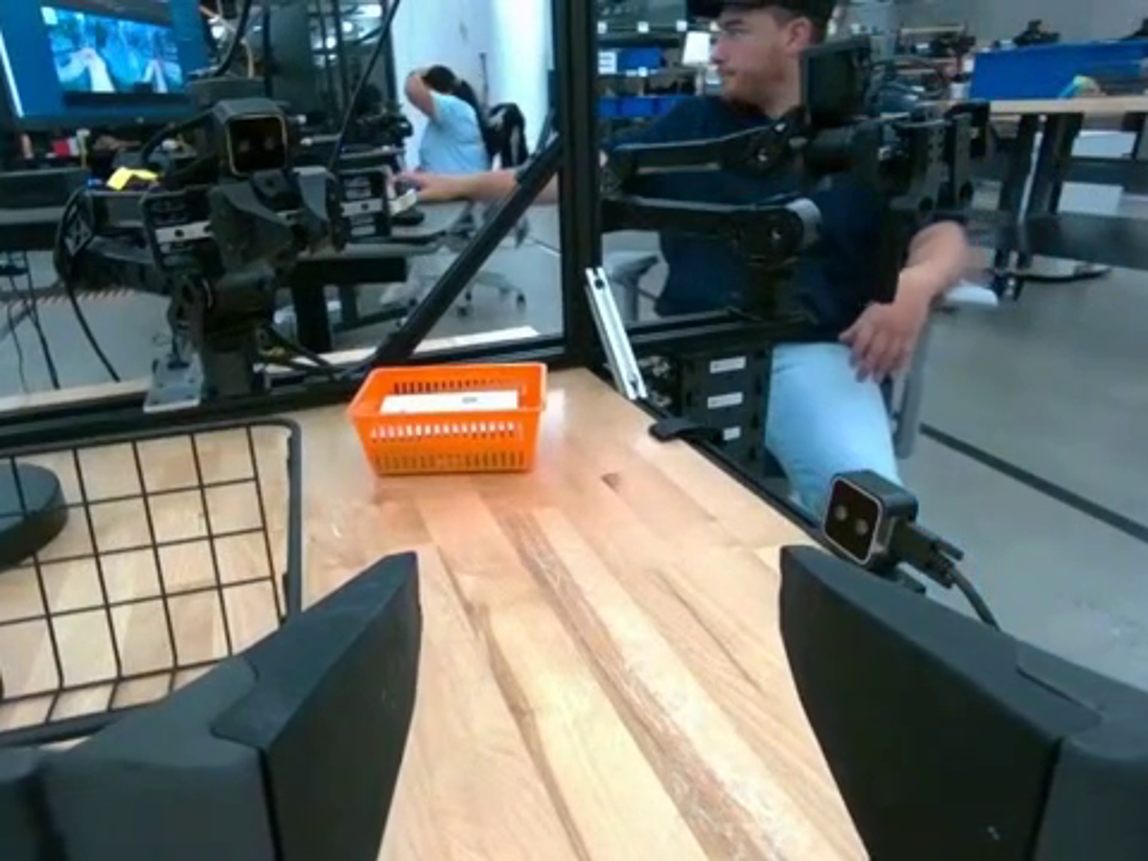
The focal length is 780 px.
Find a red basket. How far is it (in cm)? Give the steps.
Position in the image: (446, 441)
Opposite edges: (352, 422), (539, 416)
Apparent size = √((539 − 352)² + (422 − 416)²) = 187 px
Real size ≈ 14.4 cm
Distance from the camera = focal length × real size ÷ apparent size = 780 × 14.4 ÷ 187 = 60.1 cm
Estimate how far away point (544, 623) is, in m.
0.440
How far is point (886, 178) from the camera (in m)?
0.662
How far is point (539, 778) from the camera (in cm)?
33.8
